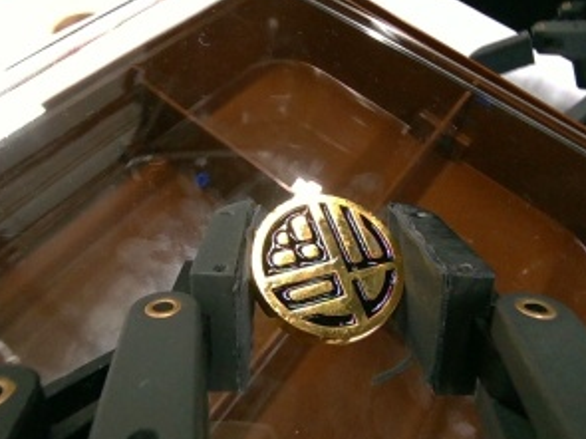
Input: Estimate the distance between the camera and the spot at 225,322. Give it in metres. Answer in JSON.
Output: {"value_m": 0.075}
Input: Estimate the distance between the camera and the spot at 157,163. Give it in metres. Answer in JSON.
Output: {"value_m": 0.235}
Input: Estimate the distance between the camera and the spot at 30,22. Give it in metres. Answer in JSON.
Output: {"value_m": 0.306}
Input: Estimate the distance between the camera and the spot at 330,161. Give it in metres. Answer in JSON.
Output: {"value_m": 0.254}
Input: Estimate the distance between the camera and the spot at 32,64. Give it in metres. Answer in JSON.
Output: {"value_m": 0.283}
Input: Estimate the distance between the camera and the spot at 529,169. Give it in metres. Answer in JSON.
Output: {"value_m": 0.243}
Input: depth from camera for the spot at 318,14
Give it in metres. Answer in JSON.
Output: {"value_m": 0.259}
